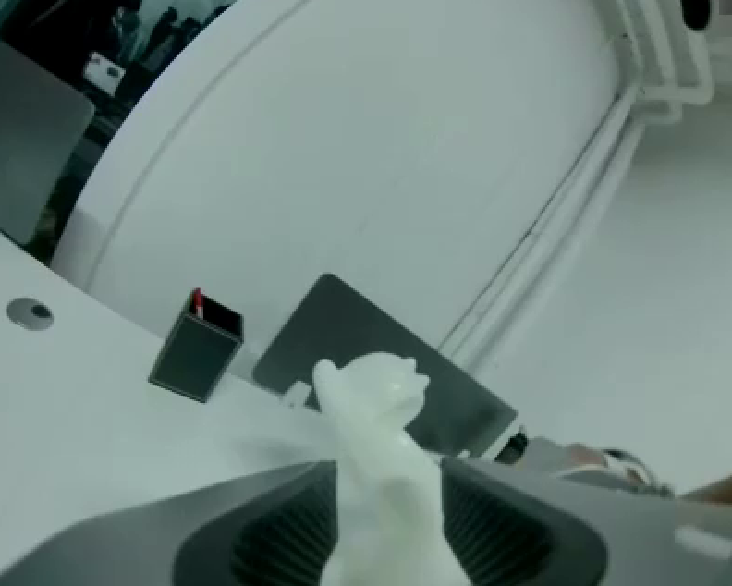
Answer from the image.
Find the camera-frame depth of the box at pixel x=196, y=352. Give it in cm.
32.2 cm.

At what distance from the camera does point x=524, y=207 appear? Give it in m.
0.894 m.

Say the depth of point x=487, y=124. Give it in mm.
736 mm.

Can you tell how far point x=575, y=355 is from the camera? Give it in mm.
898 mm.

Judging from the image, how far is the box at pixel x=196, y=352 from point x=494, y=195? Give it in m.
0.893 m.

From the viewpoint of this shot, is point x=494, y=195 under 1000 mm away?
Yes.

